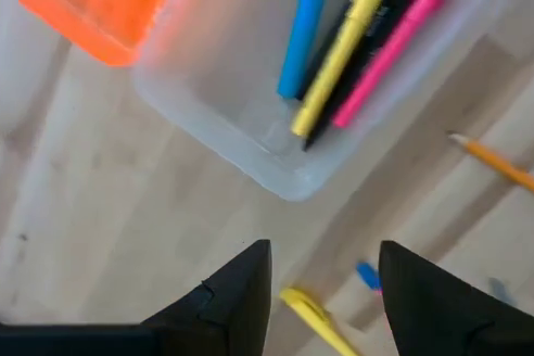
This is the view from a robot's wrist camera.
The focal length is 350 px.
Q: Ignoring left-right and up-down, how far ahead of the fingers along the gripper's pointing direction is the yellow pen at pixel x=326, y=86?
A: Estimated 0.131 m.
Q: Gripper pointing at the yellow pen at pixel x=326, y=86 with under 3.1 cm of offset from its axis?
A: no
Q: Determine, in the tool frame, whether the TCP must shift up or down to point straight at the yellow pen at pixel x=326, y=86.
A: It's up in the gripper's frame.
